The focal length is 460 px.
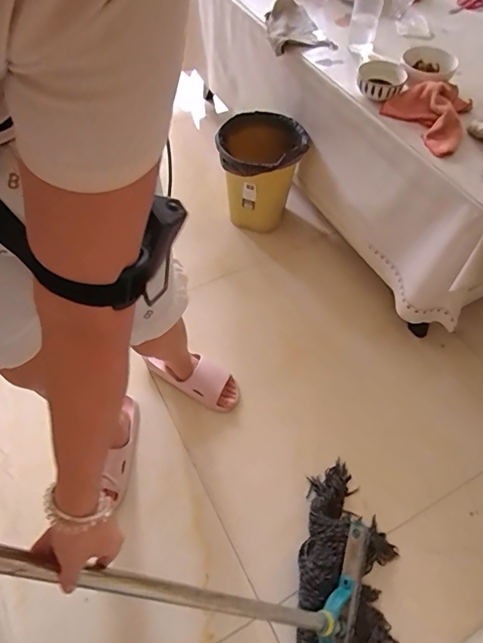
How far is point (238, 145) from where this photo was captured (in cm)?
126.5

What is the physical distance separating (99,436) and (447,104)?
3.379 feet

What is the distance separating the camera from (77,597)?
2.913ft

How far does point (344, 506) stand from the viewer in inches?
39.68

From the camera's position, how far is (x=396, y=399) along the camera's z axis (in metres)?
1.147

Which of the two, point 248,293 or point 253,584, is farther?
point 248,293

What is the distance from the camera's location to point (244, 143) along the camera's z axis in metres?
1.277

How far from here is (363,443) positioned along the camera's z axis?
1.082 m

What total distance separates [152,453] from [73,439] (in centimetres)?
68.8

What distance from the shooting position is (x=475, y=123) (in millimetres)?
999

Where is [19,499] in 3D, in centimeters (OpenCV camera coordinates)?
(-49.4, 39.7, 101.7)

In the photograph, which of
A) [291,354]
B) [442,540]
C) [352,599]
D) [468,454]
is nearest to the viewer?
[352,599]

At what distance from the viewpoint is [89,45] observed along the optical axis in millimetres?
159

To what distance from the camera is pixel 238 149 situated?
1.260 meters

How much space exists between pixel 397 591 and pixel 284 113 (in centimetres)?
125.7

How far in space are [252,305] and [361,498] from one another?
59.1 centimetres

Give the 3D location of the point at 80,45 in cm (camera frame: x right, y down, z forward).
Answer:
(-5.6, -9.6, 15.9)

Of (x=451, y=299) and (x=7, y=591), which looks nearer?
(x=7, y=591)

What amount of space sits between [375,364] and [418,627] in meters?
0.578

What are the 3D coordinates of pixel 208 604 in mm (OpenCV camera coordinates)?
(-44, 374, 604)

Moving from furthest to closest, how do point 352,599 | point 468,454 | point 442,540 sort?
point 468,454
point 442,540
point 352,599

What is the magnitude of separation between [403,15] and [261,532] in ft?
4.815
